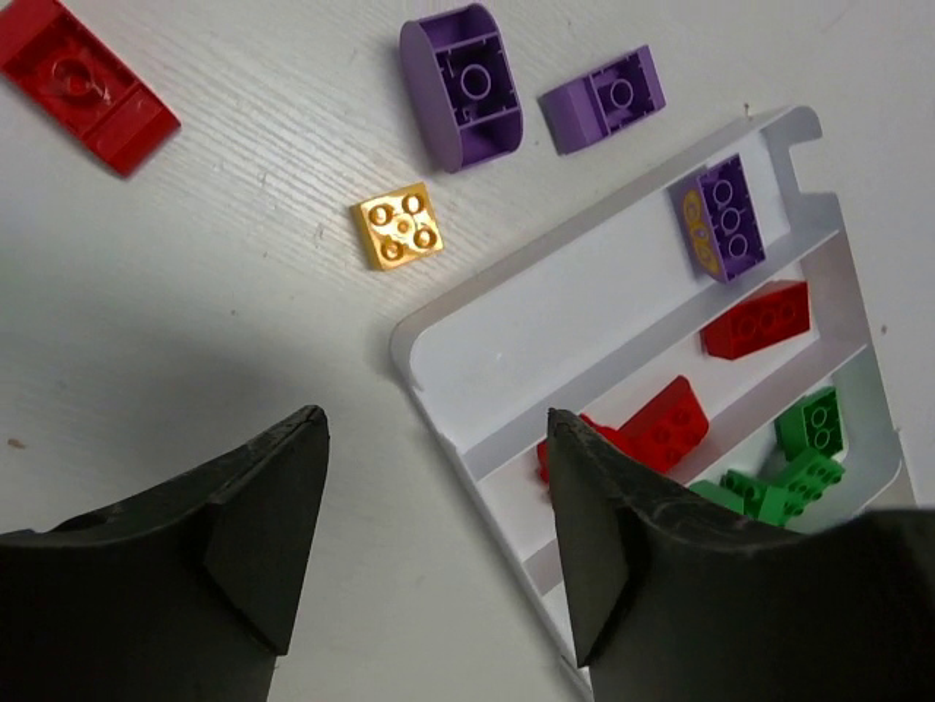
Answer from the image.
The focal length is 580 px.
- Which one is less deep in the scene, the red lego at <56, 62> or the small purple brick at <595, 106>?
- It looks like the red lego is nearer.
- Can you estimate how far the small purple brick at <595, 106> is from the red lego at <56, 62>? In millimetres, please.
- ~224 millimetres
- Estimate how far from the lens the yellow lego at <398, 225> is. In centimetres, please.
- Its depth is about 25.5 centimetres.
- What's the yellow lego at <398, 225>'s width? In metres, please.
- About 0.034 metres.
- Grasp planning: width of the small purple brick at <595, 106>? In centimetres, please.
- Maybe 3.1 centimetres.
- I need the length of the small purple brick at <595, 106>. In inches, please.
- That's around 2.3 inches.
